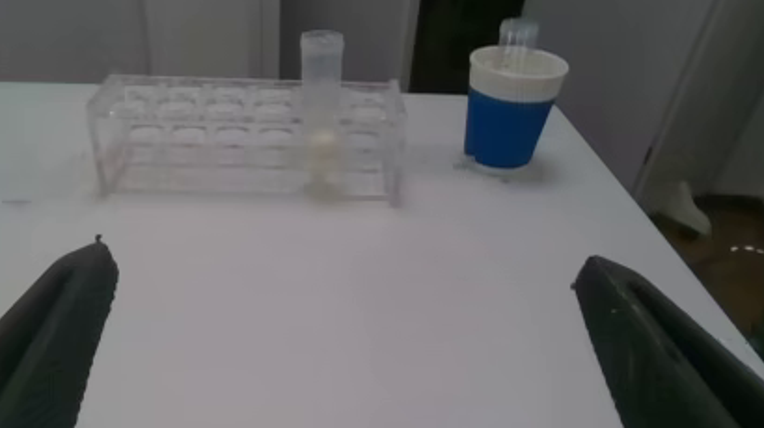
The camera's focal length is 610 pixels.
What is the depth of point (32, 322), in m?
0.099
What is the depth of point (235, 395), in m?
0.329
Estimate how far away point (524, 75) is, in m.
0.465
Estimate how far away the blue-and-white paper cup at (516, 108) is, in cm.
48.8
